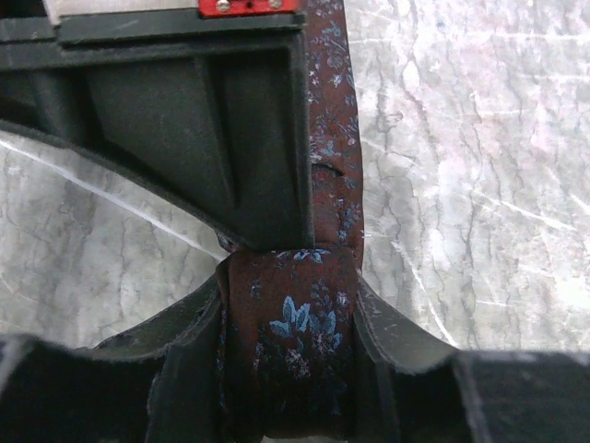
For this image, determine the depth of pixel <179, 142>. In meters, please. Its depth is about 0.105 meters.
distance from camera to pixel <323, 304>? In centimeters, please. It's about 10.6 centimeters away.
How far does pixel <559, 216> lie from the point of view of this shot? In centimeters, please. Roughly 16.1 centimeters.
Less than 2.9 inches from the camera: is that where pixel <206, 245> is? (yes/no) no
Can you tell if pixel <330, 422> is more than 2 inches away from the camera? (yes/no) yes
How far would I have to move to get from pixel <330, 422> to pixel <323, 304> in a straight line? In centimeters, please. 3.0 centimeters or so.
